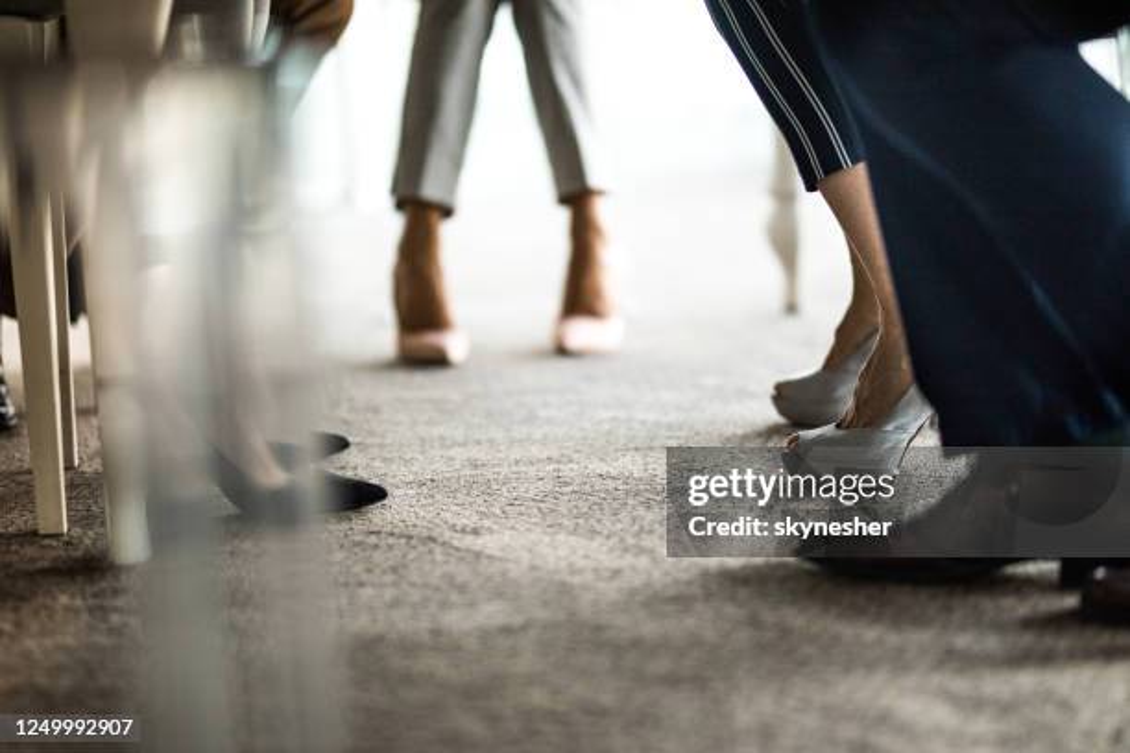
Between the spot at pixel column 122, row 135 and the nude high heel shoe at column 861, row 442, what's the distance?
A. 45 cm
B. 79 cm
B.
How far into the scene is the black dress shoe at column 929, row 537, counting from the camera?
A. 49 cm
B. 208 cm
C. 24 cm
D. 101 cm
B.
How far into the scene is the metal chair leg at column 37, row 347, counting from the camera?
A. 227 cm
B. 422 cm
A.
The chair leg at column 117, row 390 is less than 80 cm from camera, true?
A. No
B. Yes
A.
Please give distance of the chair leg at column 117, row 390 from the metal chair leg at column 37, row 347.
A. 23 cm
B. 38 cm
A.
